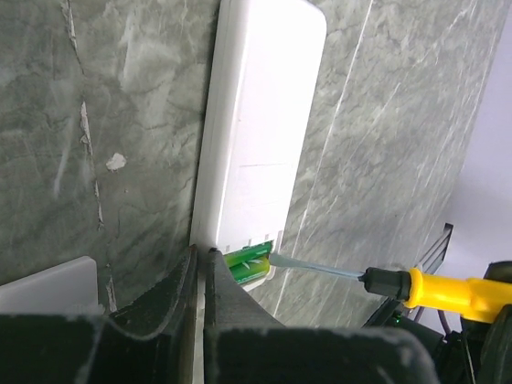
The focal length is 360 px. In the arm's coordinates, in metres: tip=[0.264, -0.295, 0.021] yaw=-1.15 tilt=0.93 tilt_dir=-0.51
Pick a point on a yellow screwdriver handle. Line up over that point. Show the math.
Yellow screwdriver handle: pixel (478, 299)
Where the gripper would land: (184, 247)
Gap right in the picture ≈ 0.082 m
Gap up in the picture ≈ -0.020 m
Picture right, in the arm's axes = (cos(yaw), sin(yaw)) = (cos(-1.15), sin(-1.15)) = (0.408, -0.913)
Picture up, in the arm's axes = (-sin(yaw), cos(yaw)) = (0.913, 0.408)
Move = gap right × picture right + gap up × picture up = 0.082 × (0.408, -0.913) + (-0.020) × (0.913, 0.408) = (0.015, -0.083) m
Goal = tip + move = (0.264, -0.295) + (0.015, -0.083) = (0.279, -0.378) m
Length of the move = √(0.015² + (-0.083)²) = 0.084 m
Lined up to begin with (within 0.02 m)? 0.084 ≥ 0.02, so no
